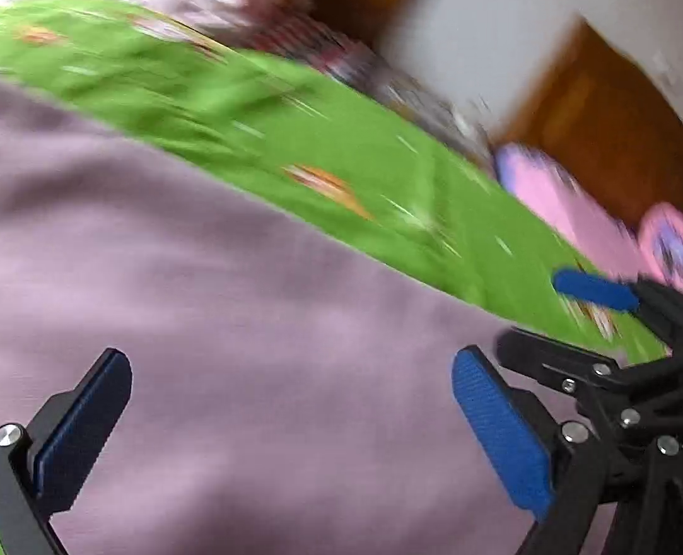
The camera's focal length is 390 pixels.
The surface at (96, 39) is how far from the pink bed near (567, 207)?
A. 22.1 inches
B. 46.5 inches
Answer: B
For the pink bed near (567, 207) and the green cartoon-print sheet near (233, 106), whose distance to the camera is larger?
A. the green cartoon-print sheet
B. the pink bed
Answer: B
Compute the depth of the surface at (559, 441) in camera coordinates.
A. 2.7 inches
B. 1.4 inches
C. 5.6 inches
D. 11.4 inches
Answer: A
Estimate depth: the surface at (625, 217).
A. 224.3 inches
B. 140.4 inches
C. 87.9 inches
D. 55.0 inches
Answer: D
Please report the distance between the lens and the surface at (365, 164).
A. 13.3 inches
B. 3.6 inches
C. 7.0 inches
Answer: A
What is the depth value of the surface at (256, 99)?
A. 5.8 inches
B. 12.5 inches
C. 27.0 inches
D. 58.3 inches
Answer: B
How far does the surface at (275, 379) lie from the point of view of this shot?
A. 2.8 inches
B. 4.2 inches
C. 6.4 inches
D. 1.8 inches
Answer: C
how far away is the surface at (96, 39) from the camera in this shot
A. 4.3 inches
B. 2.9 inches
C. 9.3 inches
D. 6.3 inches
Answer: C
